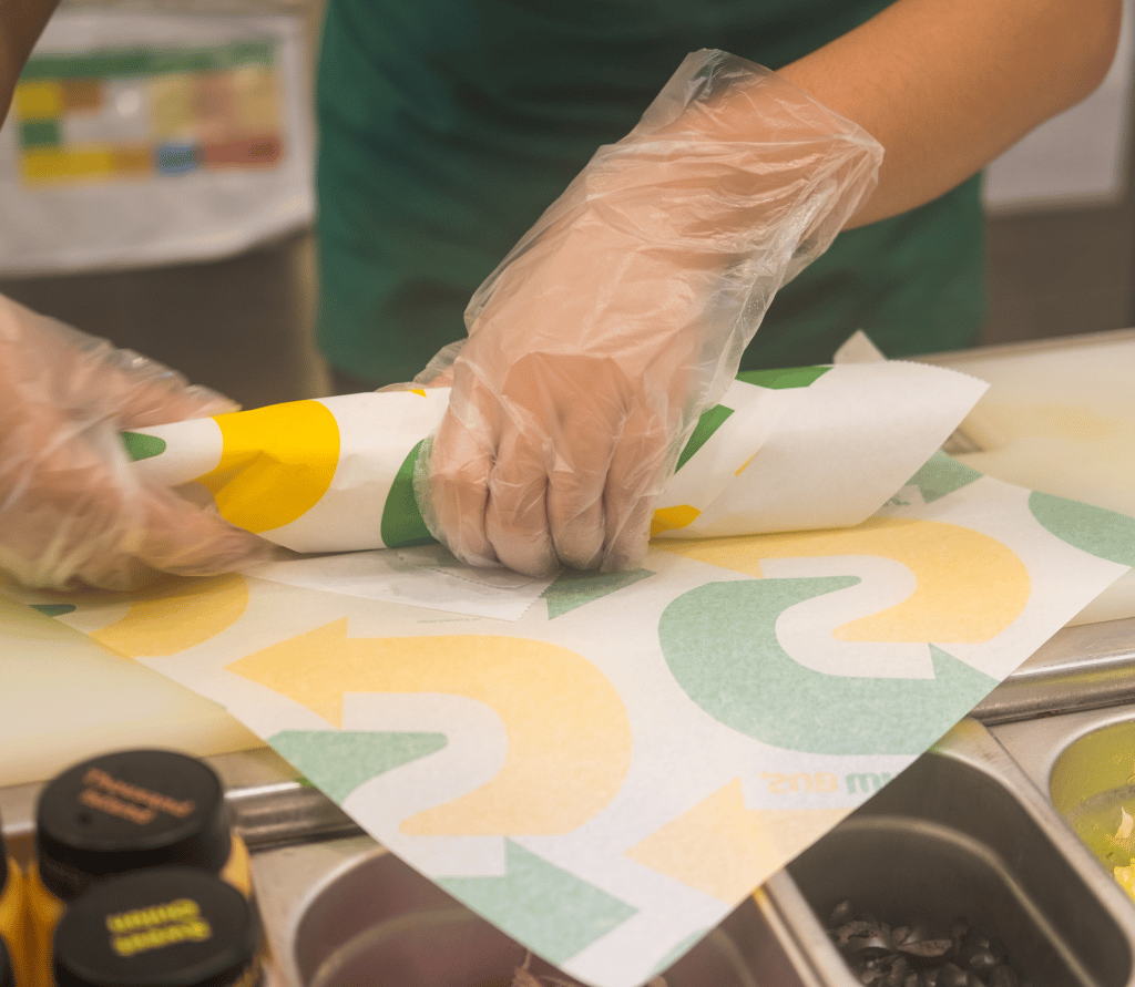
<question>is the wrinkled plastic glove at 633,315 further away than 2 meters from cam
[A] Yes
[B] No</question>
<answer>[B] No</answer>
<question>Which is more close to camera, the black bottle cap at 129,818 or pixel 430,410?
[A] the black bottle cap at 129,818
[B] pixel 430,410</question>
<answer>[A] the black bottle cap at 129,818</answer>
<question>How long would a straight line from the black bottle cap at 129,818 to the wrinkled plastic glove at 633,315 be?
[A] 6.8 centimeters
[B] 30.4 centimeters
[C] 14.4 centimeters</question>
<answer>[B] 30.4 centimeters</answer>
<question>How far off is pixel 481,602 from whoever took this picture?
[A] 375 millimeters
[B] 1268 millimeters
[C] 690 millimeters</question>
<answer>[C] 690 millimeters</answer>
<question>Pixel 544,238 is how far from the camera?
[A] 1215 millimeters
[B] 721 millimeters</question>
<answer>[B] 721 millimeters</answer>
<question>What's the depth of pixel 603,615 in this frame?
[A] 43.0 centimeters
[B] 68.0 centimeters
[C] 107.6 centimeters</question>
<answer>[B] 68.0 centimeters</answer>
